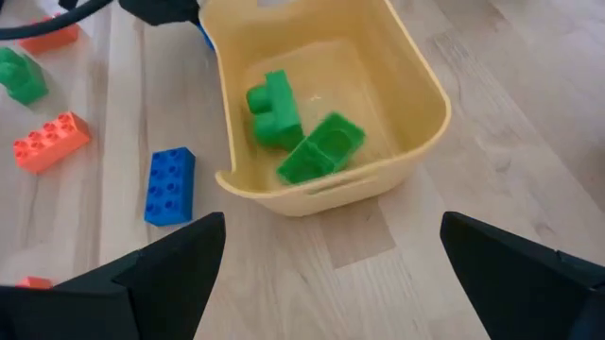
Am I right that the blue block seen at (168, 206) is wider than 68 millimeters?
No.

Report the depth value at the blue block seen at (168, 206).
235 millimeters.

80 millimeters wide hole, the orange block seen at (51, 142) pass or not
Yes.

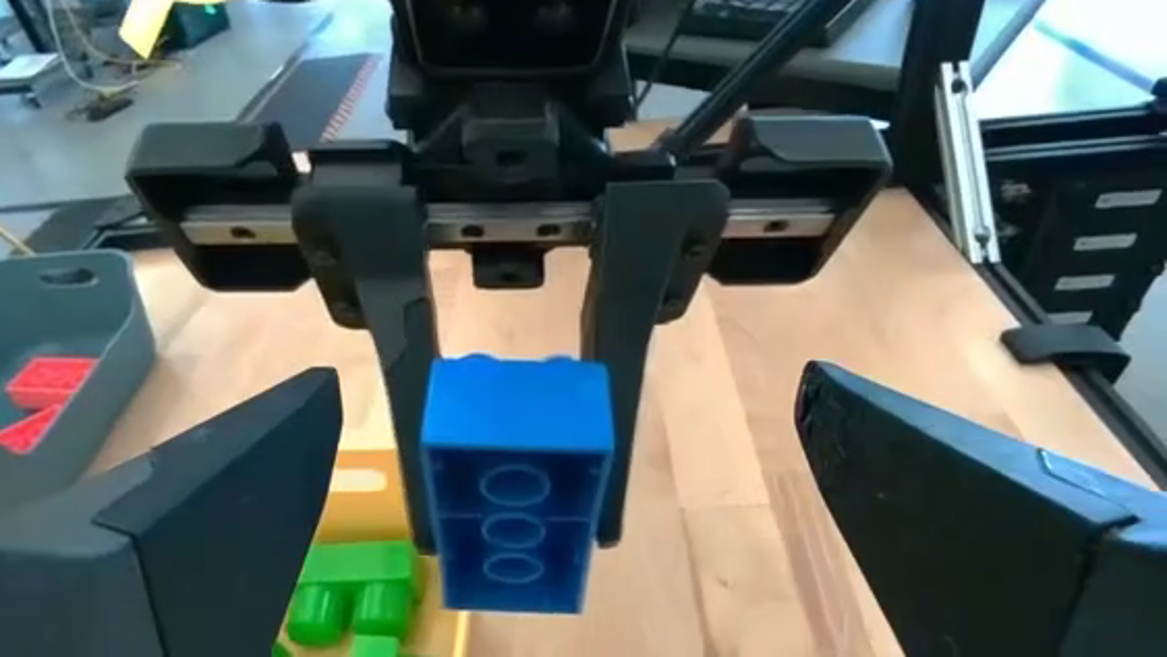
Report the depth value at the blue block seen at (519, 421).
114 millimeters.

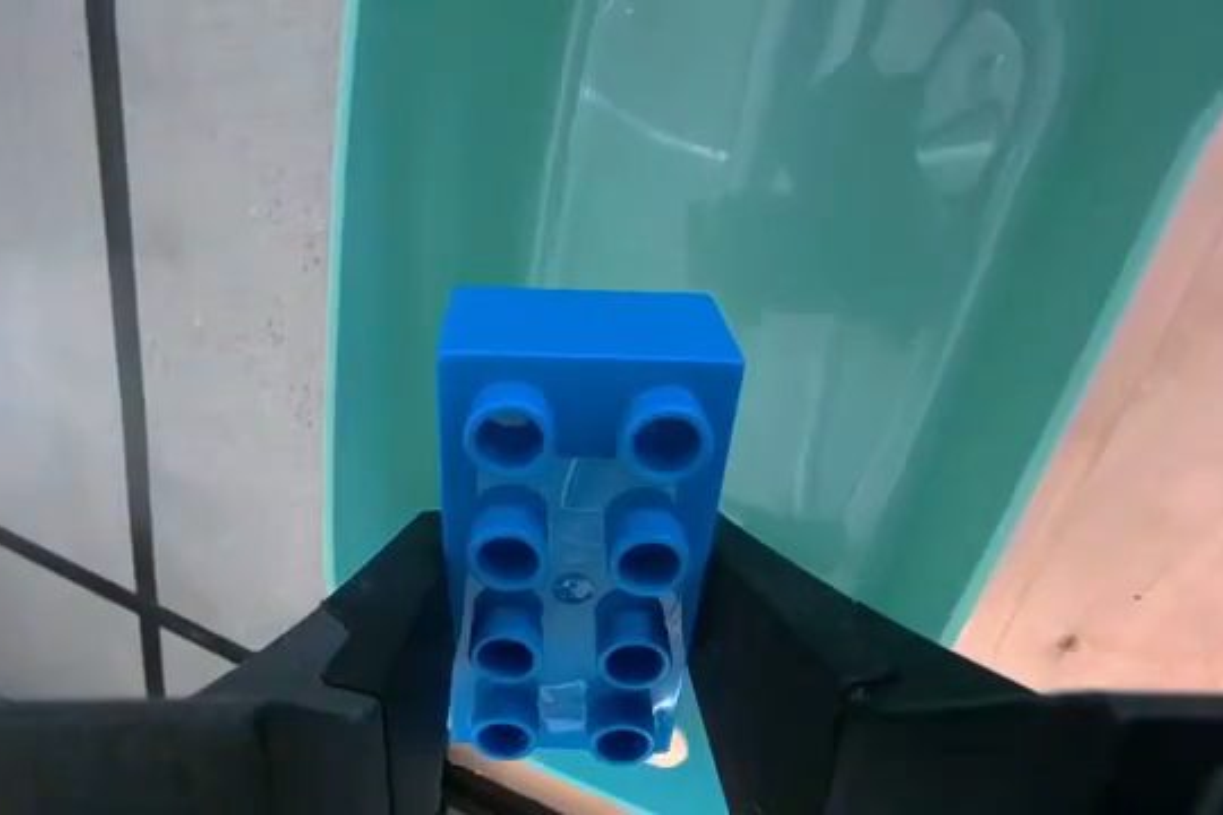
Report the depth value at the blue block seen at (589, 376).
76 millimeters.

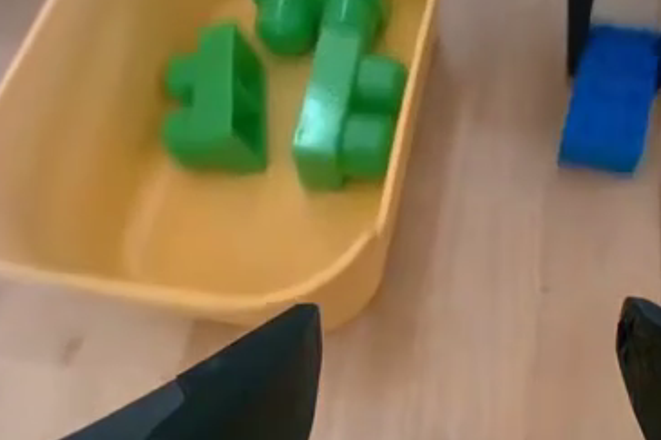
Report the depth value at the blue block seen at (614, 86).
249 millimeters.

